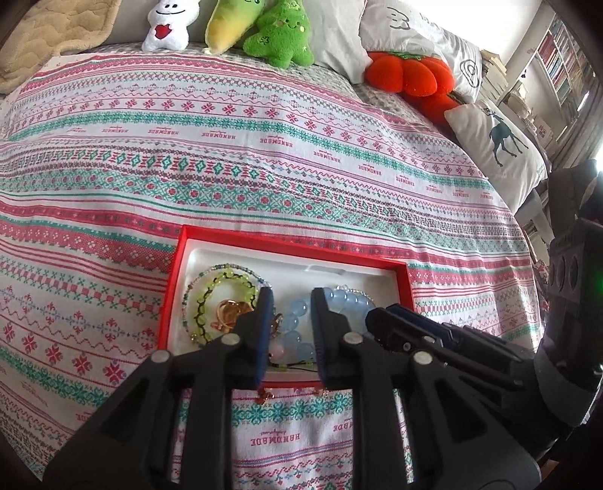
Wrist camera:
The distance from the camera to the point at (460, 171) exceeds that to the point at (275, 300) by 20.0 cm.
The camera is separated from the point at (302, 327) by 14.7 cm.
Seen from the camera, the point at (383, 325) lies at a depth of 13.0 cm.
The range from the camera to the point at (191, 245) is 14.3 cm.
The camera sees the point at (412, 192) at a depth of 33.1 cm.
